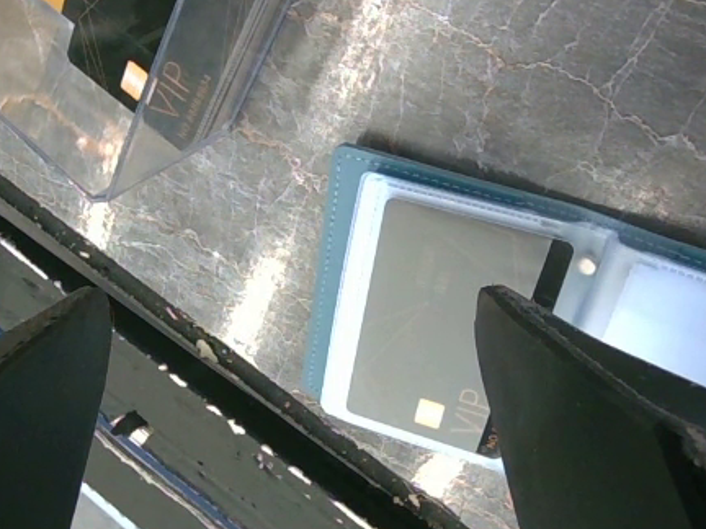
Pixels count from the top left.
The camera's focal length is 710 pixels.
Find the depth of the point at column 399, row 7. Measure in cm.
around 20 cm

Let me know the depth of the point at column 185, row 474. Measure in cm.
around 34 cm

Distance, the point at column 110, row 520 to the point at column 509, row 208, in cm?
around 30 cm

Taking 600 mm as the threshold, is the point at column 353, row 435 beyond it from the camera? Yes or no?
no

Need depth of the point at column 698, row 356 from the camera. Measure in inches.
around 8 in

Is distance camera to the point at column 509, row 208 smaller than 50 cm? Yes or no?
yes

